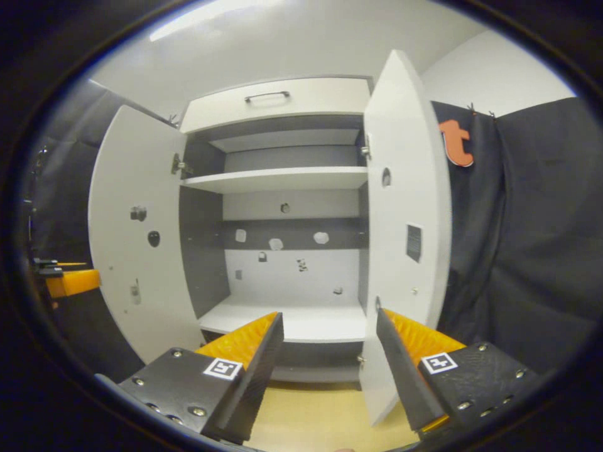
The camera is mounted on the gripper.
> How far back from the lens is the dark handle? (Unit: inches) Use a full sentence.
Along the camera's viewing axis, the dark handle is 16.2 inches out.
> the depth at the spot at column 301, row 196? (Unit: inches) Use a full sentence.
From the lens, the spot at column 301, row 196 is about 28.5 inches away.
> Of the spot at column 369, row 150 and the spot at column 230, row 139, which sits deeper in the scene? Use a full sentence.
Depth comparison of the spot at column 369, row 150 and the spot at column 230, row 139: the farther is the spot at column 230, row 139.
